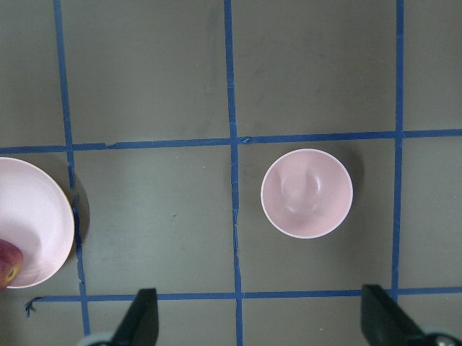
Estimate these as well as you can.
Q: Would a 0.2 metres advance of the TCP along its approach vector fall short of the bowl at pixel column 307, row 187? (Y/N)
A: Y
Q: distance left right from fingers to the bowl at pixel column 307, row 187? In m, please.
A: 0.093 metres to the right
